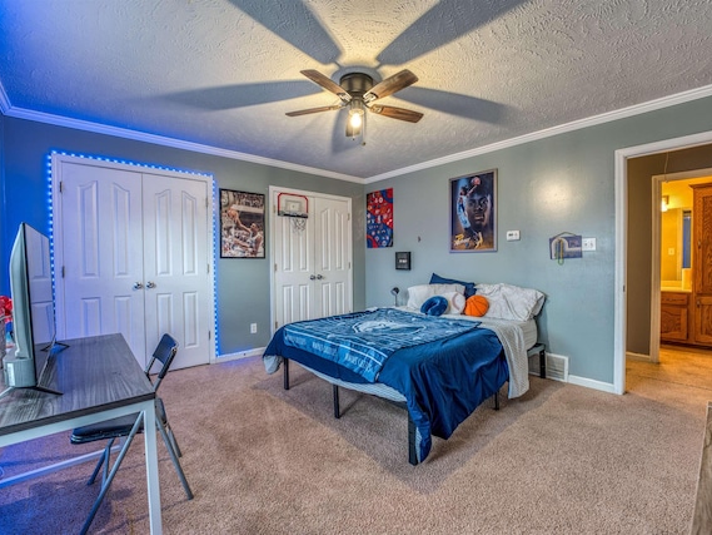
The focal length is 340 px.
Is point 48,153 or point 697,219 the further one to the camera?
point 697,219

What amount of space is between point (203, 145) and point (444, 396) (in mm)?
3677

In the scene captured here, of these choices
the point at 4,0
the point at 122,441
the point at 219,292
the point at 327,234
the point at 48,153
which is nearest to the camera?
the point at 4,0

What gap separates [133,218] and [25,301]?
9.06 ft

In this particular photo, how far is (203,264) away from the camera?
3993 mm

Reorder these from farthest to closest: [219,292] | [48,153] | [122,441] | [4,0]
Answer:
[219,292]
[48,153]
[122,441]
[4,0]

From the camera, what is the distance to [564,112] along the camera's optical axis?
2.95 meters

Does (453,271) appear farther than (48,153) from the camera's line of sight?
Yes

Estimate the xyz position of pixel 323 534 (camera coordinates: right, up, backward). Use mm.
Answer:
(-145, -1214, -1535)

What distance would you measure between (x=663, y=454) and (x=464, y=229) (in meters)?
2.75

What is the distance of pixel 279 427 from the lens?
2499mm

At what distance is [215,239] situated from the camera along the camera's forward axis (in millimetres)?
4071

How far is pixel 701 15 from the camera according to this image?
175 centimetres

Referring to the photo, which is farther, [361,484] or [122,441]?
[122,441]

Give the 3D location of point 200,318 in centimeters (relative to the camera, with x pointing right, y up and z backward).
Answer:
(-181, -60, -398)

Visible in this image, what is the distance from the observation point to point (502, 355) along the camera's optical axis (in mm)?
2750

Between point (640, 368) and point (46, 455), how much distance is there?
538cm

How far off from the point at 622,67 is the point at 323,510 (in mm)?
3302

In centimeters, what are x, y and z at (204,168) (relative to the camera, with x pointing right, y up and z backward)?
(-177, 116, -399)

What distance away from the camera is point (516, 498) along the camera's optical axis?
1.72 m

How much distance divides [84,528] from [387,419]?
5.92ft

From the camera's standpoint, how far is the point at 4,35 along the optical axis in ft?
6.58

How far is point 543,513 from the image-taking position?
1609 mm
